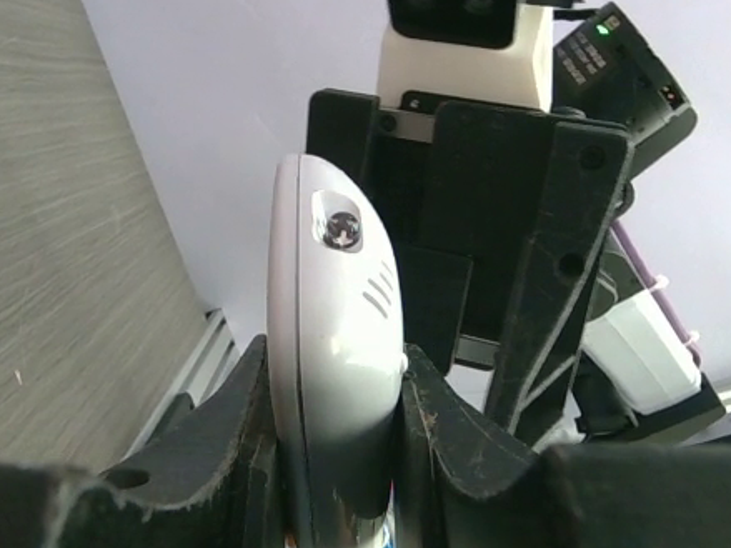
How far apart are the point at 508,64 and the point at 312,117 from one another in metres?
0.07

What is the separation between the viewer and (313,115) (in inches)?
8.27

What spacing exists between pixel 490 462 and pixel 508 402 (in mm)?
108

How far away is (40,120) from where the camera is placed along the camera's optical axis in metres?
0.49

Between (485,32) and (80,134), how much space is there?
1.482 feet

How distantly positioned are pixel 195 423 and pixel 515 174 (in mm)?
144

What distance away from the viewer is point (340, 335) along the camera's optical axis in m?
0.09

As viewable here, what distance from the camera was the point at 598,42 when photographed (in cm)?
25.9

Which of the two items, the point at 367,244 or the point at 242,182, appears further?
the point at 242,182

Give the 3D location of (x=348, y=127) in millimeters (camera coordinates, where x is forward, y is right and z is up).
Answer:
(207, -5, 46)

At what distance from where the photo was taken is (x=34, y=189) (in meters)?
0.45

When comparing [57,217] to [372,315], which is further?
[57,217]

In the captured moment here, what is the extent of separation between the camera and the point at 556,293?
190mm

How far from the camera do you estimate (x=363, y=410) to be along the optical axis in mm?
96

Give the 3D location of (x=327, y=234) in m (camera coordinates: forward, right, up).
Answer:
(0.097, -0.006, 0.006)

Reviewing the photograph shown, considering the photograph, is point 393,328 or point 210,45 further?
point 210,45

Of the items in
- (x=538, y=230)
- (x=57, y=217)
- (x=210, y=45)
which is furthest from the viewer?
(x=210, y=45)

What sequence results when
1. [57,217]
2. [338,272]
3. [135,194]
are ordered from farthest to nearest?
[135,194]
[57,217]
[338,272]

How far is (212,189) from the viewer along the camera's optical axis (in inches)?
28.65

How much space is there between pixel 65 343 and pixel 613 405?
396 millimetres

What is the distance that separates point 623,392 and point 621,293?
137 millimetres

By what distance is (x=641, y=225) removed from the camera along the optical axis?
757 mm

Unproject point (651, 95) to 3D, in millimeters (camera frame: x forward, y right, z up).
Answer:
(257, 113, 70)
